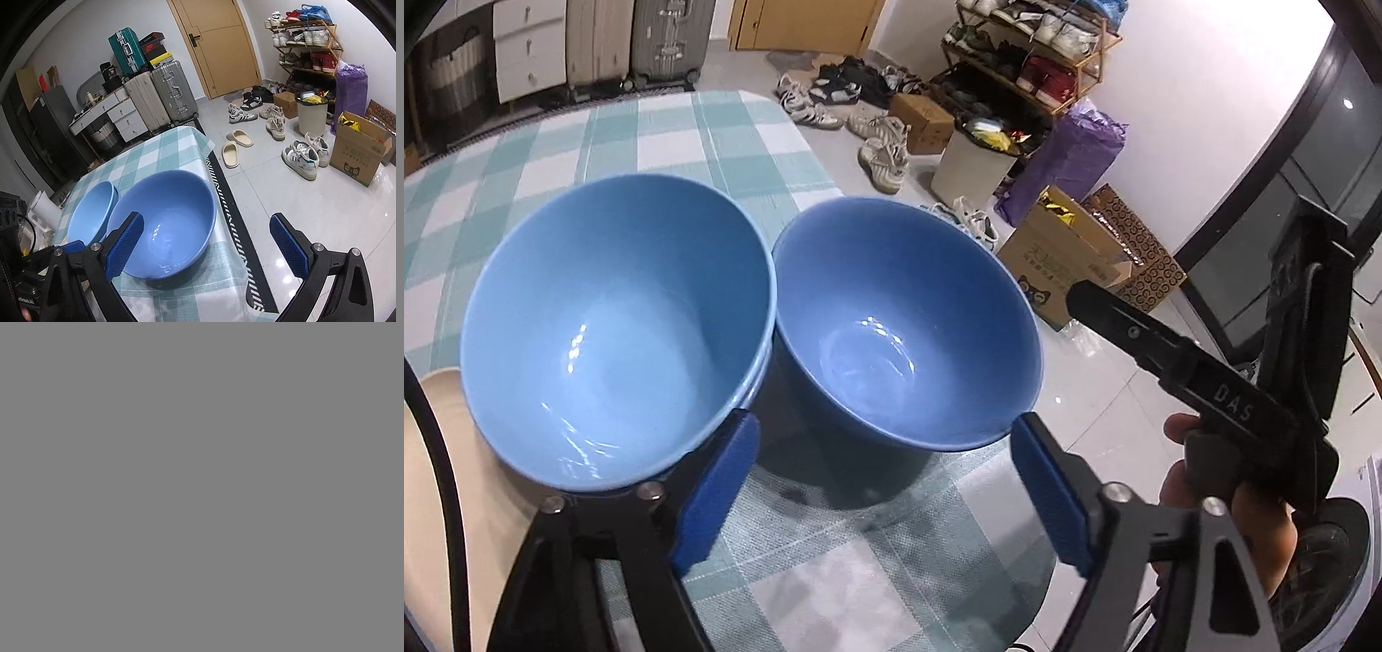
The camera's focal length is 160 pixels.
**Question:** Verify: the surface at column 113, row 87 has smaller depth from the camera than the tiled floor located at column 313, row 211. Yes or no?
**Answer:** no

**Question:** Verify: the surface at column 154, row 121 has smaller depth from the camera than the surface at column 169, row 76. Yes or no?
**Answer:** no

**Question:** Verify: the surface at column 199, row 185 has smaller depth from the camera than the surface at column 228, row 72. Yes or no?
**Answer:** yes

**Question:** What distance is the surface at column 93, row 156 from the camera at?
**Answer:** about 7.3 ft

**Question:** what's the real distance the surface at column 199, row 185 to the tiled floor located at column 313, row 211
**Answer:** about 2.5 ft

